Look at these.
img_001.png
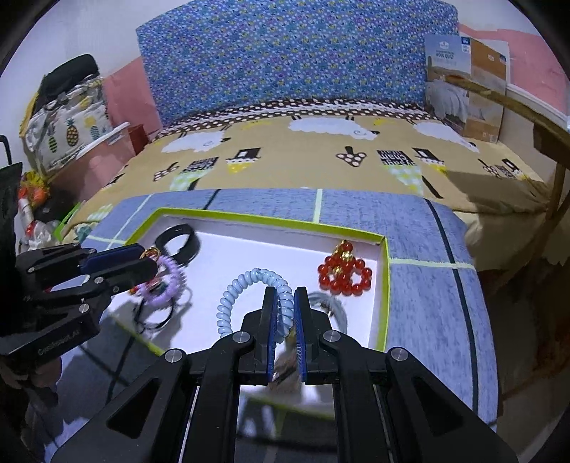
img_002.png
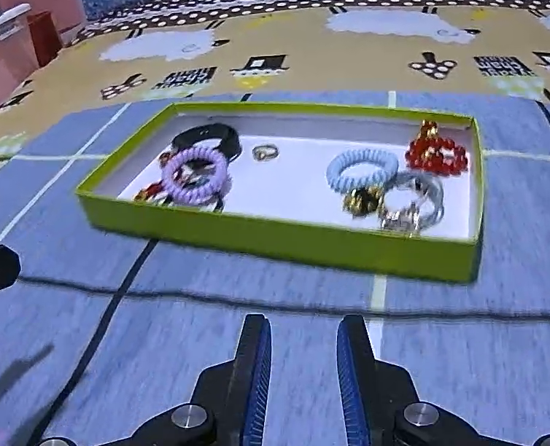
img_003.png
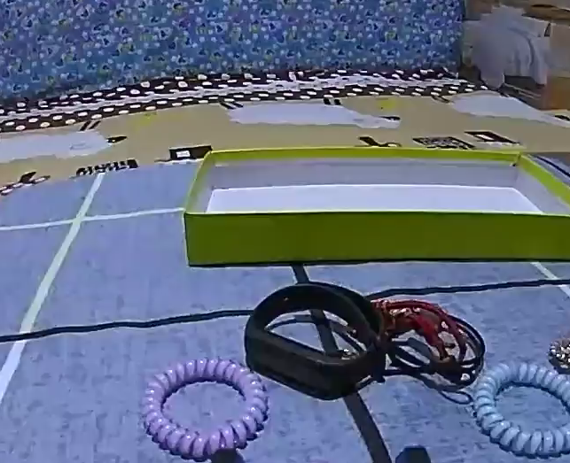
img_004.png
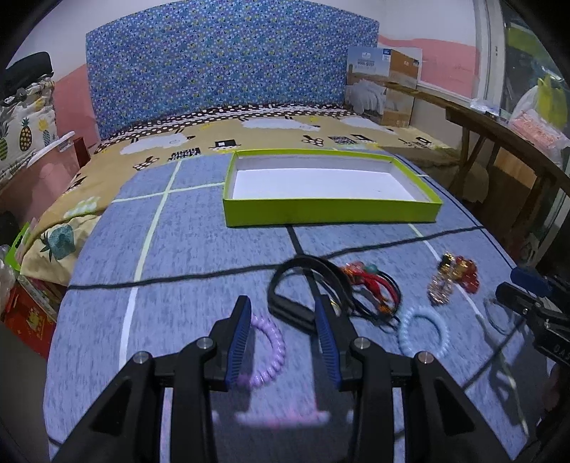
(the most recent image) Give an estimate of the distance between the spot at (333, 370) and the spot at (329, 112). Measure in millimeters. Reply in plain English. The Euclidean distance from the spot at (333, 370) to the spot at (329, 112) measures 1444 mm.
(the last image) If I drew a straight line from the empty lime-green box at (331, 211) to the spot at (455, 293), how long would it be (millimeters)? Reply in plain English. Going straight from the empty lime-green box at (331, 211) to the spot at (455, 293) covers 160 mm.
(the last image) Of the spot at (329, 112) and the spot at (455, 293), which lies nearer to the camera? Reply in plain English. Of the spot at (329, 112) and the spot at (455, 293), nearest the camera position is the spot at (455, 293).
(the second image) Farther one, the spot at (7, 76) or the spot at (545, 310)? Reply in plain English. Looking at the spot at (7, 76) and the spot at (545, 310), the one further back is the spot at (7, 76).
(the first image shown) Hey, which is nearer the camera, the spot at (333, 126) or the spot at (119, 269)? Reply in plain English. From the camera's viewpoint, the closer of the spot at (333, 126) and the spot at (119, 269) is the spot at (119, 269).
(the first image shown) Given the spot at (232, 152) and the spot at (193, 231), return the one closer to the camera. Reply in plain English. Depth-wise, of the spot at (232, 152) and the spot at (193, 231), the nearer is the spot at (193, 231).
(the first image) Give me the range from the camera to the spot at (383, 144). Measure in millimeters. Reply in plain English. The spot at (383, 144) sits 579 mm from the camera.
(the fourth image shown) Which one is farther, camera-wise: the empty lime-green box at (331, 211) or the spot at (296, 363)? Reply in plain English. Looking at the empty lime-green box at (331, 211) and the spot at (296, 363), the one further back is the empty lime-green box at (331, 211).
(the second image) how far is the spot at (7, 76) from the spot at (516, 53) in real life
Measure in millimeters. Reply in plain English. The vector from the spot at (516, 53) to the spot at (7, 76) has a length of 1230 mm.
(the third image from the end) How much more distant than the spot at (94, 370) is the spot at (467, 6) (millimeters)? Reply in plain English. With the spot at (94, 370) set to zero depth, the spot at (467, 6) sits at 791 mm.
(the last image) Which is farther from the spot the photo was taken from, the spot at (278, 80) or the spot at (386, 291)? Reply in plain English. Looking at the spot at (278, 80) and the spot at (386, 291), the one further back is the spot at (278, 80).
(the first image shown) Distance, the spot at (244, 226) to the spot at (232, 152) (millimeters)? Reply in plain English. Measured point to point, the spot at (244, 226) and the spot at (232, 152) are 487 mm apart.
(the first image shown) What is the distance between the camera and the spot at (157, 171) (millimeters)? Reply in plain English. The z-distance from the camera to the spot at (157, 171) is 623 mm.
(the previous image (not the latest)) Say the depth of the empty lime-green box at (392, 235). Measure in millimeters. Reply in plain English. The depth of the empty lime-green box at (392, 235) is 327 mm.
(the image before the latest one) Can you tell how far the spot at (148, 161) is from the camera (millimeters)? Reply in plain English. Relative to the camera, the spot at (148, 161) sits at a depth of 816 mm.
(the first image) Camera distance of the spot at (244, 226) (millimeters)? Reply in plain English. The spot at (244, 226) lies at roughly 232 mm from the camera.
